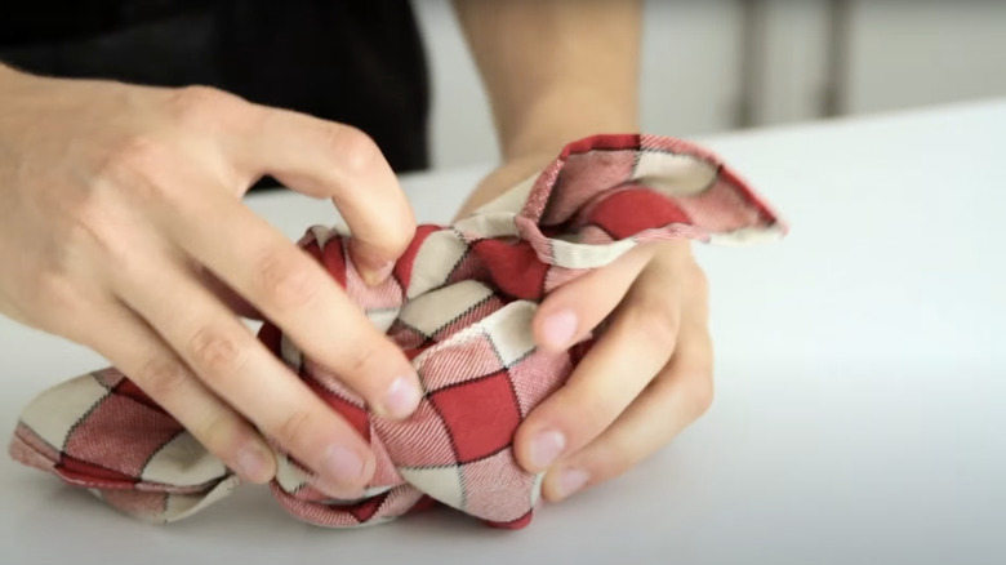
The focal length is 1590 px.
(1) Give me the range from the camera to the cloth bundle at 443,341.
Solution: about 22.3 inches
